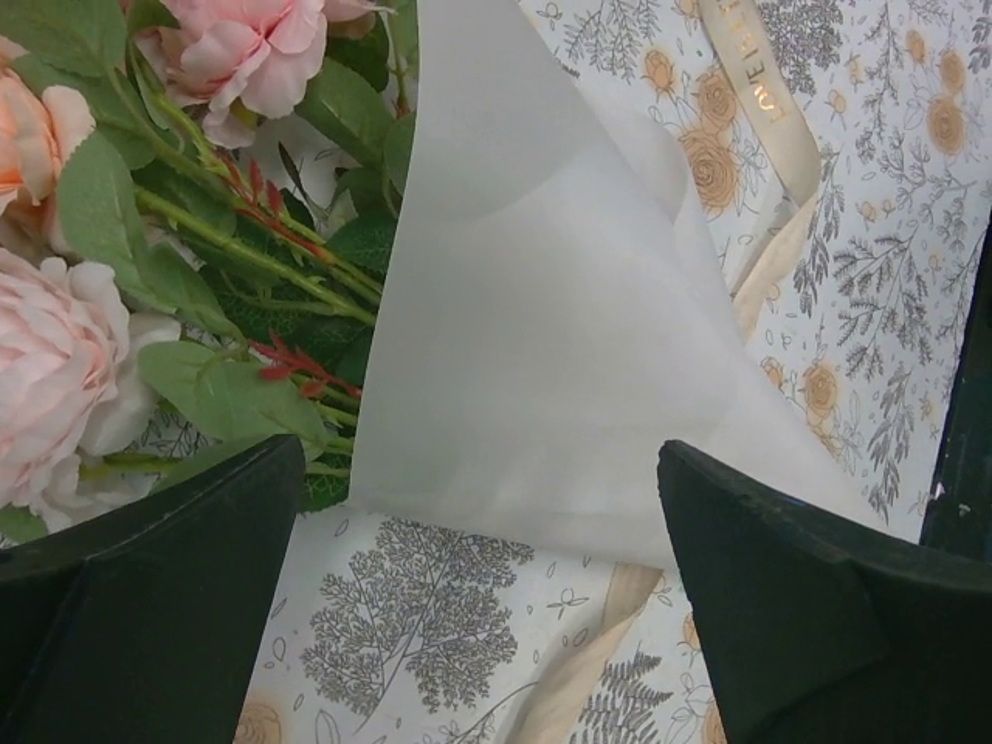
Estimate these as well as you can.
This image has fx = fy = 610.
Query: When the pink rose at (x=236, y=55) is dragged toward the photo's centre, which side of it leads, right or left?
(a) right (b) left
Result: (a) right
Query: To open up the sideways distance to the pink rose at (x=236, y=55), should the arm shift right or left as seen by the wrist camera?
(a) left (b) right
Result: (b) right
